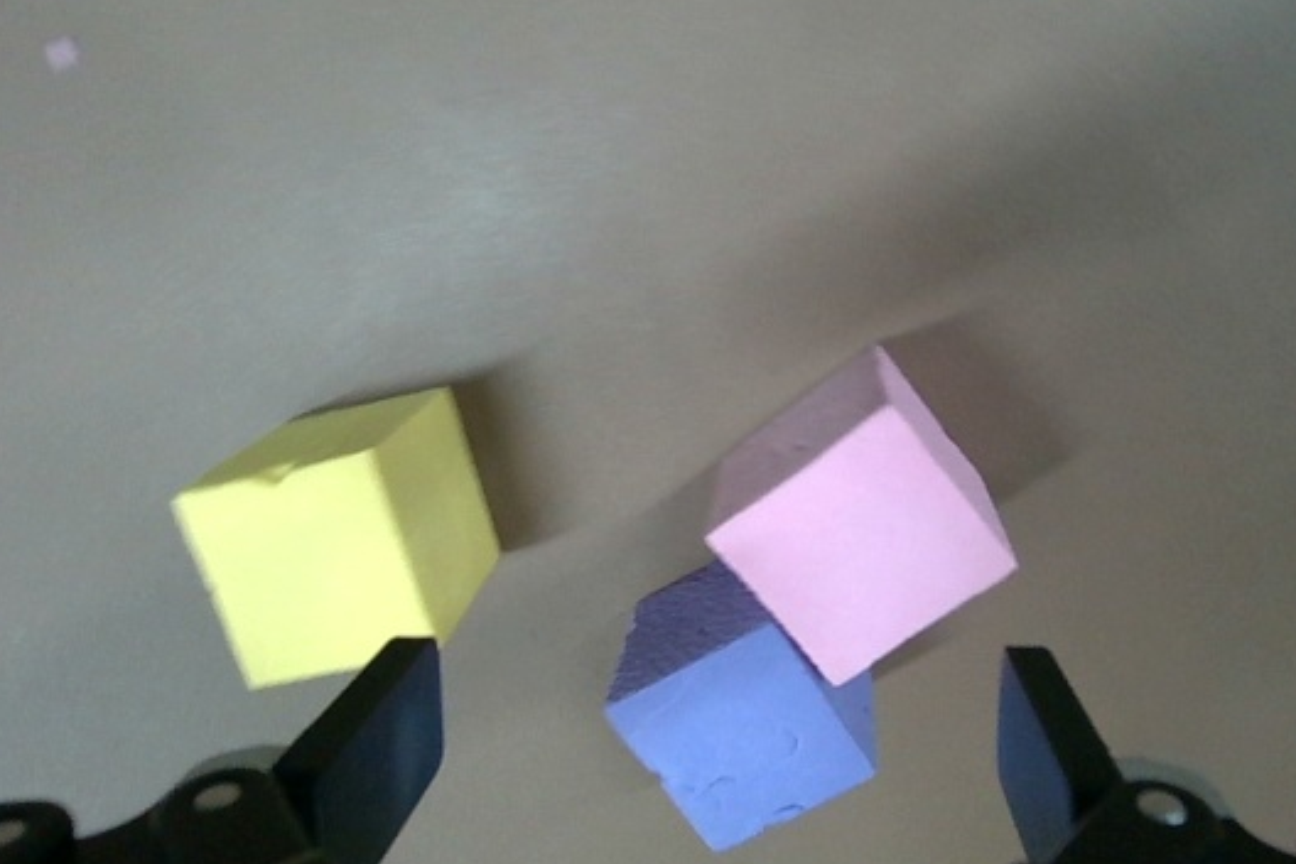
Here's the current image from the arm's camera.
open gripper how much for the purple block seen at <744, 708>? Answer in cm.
My estimate is 8.4 cm.
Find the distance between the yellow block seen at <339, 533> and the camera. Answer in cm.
About 26.1 cm from the camera.
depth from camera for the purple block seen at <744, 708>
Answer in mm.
I'd say 278 mm.
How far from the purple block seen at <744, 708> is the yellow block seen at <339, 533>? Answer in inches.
Just about 4.9 in.
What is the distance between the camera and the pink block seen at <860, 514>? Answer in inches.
10.2 in from the camera.
